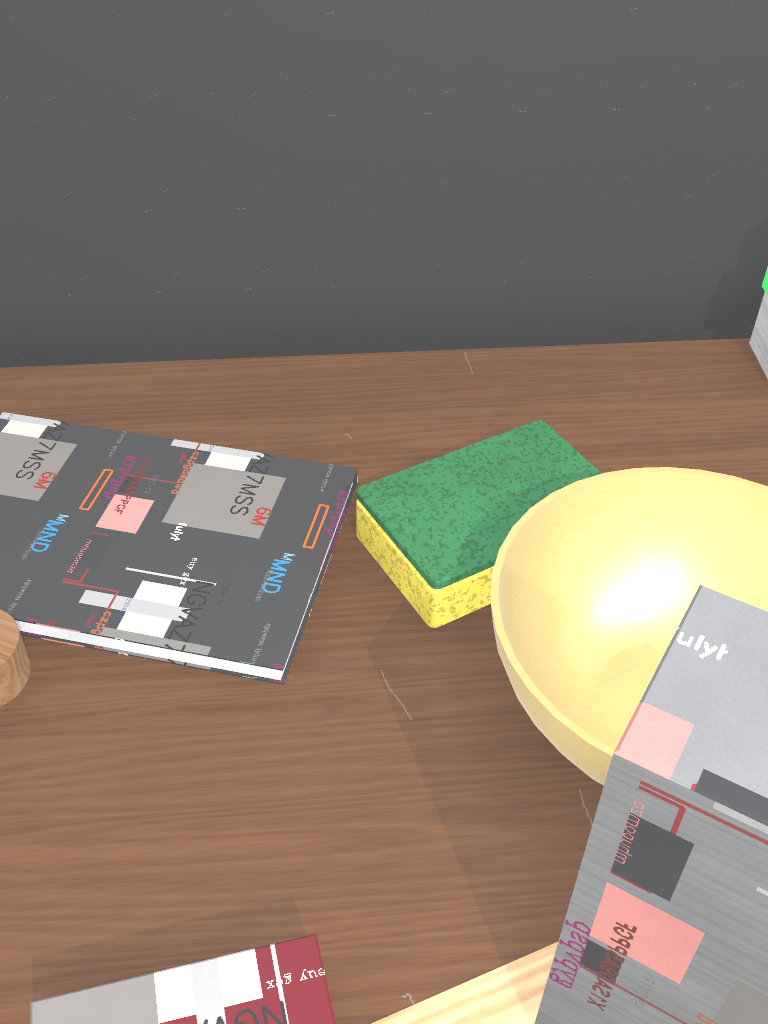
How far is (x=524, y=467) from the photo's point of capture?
0.504m

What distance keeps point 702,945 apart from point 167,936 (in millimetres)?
191

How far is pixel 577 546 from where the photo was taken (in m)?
0.460

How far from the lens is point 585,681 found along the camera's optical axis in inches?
17.51

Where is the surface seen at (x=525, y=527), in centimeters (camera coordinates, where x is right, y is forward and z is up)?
(5.8, 43.1, -0.6)

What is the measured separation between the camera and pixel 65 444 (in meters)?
0.545

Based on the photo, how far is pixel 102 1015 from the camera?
31.8 centimetres

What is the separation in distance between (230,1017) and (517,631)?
18.3cm

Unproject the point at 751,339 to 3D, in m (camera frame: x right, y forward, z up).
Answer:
(0.224, 0.638, 0.105)

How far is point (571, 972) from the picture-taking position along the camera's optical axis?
1.005 ft

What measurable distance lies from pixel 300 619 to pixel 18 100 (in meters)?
0.306

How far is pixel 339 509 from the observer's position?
51.2 centimetres

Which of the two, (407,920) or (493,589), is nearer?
(407,920)

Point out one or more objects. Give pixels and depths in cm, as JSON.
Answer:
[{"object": "sponge", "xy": [461, 515], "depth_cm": 47.9}, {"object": "bowl", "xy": [617, 592], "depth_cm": 46.9}]

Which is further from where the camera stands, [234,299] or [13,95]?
[234,299]

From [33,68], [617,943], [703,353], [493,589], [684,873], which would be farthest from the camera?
[703,353]

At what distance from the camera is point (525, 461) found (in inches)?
19.98

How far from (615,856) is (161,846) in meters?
0.197
